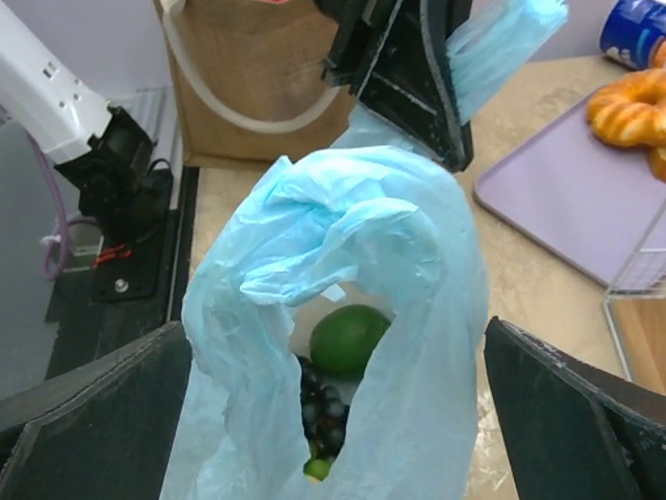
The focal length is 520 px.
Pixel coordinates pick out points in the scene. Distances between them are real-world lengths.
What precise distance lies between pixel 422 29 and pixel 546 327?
32.7 cm

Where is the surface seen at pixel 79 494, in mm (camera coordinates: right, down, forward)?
(-42, 41, 85)

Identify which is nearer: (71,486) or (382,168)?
(71,486)

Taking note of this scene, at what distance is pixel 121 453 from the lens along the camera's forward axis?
0.101 meters

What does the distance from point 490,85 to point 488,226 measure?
316 millimetres

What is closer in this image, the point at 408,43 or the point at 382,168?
the point at 382,168

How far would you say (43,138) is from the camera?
0.470 meters

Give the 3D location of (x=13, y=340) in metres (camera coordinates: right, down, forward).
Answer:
(-0.331, 0.094, 0.532)

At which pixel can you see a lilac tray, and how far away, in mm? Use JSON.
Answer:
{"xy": [567, 196], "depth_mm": 593}

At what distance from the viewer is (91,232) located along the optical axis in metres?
0.616

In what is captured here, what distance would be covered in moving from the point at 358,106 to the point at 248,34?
0.176 meters

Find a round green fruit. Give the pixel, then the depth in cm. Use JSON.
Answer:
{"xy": [348, 337], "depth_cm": 43.7}

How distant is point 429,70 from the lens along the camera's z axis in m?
0.296

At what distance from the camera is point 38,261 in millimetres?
598

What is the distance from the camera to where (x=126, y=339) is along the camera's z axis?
520 mm

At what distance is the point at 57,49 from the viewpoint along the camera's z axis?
728mm

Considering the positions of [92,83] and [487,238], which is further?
[92,83]

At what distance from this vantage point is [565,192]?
59.6 cm

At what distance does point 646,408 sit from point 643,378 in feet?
1.418
